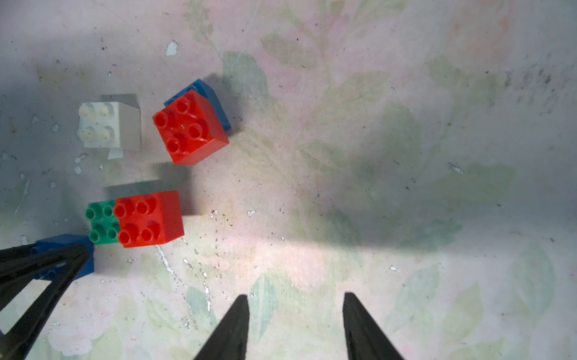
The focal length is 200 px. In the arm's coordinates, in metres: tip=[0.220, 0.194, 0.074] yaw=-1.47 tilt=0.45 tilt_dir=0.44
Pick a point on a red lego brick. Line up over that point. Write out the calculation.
Red lego brick: at (191, 130)
Where the gripper would land: (303, 250)
Gap right in the picture: about -0.064 m
Gap up in the picture: about 0.079 m
Picture right, in the arm's axes = (cos(yaw), sin(yaw)) = (cos(-1.47), sin(-1.47)) = (0.101, -0.995)
Picture up, in the arm's axes = (-sin(yaw), cos(yaw)) = (0.995, 0.101)
Move = gap right * picture right + gap up * picture up = -0.064 * (0.101, -0.995) + 0.079 * (0.995, 0.101) = (0.072, 0.072) m
Goal = tip + move = (0.220, 0.194) + (0.072, 0.072) = (0.292, 0.266) m
Length of the move = sqrt(0.072^2 + 0.072^2) = 0.102 m
Lined up to begin with (within 0.02 m)? 0.102 >= 0.02, so no
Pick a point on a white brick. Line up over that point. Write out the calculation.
White brick: at (109, 123)
Where the gripper would land: (303, 250)
Gap right in the picture: about -0.148 m
Gap up in the picture: about 0.091 m
Picture right, in the arm's axes = (cos(yaw), sin(yaw)) = (cos(-1.47), sin(-1.47)) = (0.101, -0.995)
Picture up, in the arm's axes = (-sin(yaw), cos(yaw)) = (0.995, 0.101)
Move = gap right * picture right + gap up * picture up = -0.148 * (0.101, -0.995) + 0.091 * (0.995, 0.101) = (0.076, 0.156) m
Goal = tip + move = (0.220, 0.194) + (0.076, 0.156) = (0.296, 0.350) m
Length of the move = sqrt(0.076^2 + 0.156^2) = 0.174 m
Lined up to begin with (within 0.02 m)? 0.174 >= 0.02, so no
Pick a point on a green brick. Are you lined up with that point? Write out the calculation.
Green brick: at (105, 223)
Where the gripper would land: (303, 250)
Gap right in the picture: about -0.155 m
Gap up in the picture: about 0.019 m
Picture right, in the arm's axes = (cos(yaw), sin(yaw)) = (cos(-1.47), sin(-1.47)) = (0.101, -0.995)
Picture up, in the arm's axes = (-sin(yaw), cos(yaw)) = (0.995, 0.101)
Move = gap right * picture right + gap up * picture up = -0.155 * (0.101, -0.995) + 0.019 * (0.995, 0.101) = (0.003, 0.156) m
Goal = tip + move = (0.220, 0.194) + (0.003, 0.156) = (0.223, 0.350) m
Length of the move = sqrt(0.003^2 + 0.156^2) = 0.156 m
Lined up (within 0.02 m)? 0.156 >= 0.02, so no
